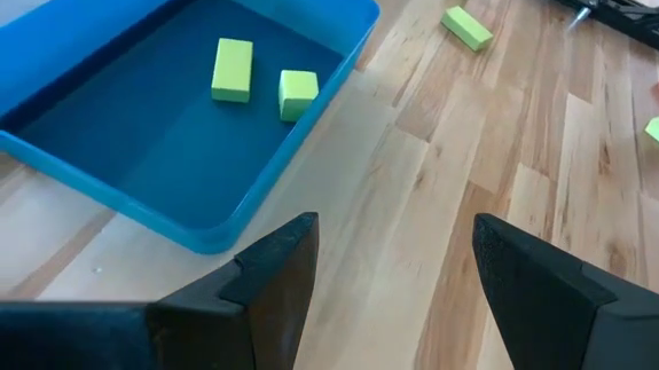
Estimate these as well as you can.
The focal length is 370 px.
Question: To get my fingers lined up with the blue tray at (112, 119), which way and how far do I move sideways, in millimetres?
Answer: 206 mm to the left.

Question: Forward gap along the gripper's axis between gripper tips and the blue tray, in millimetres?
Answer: About 178 mm.

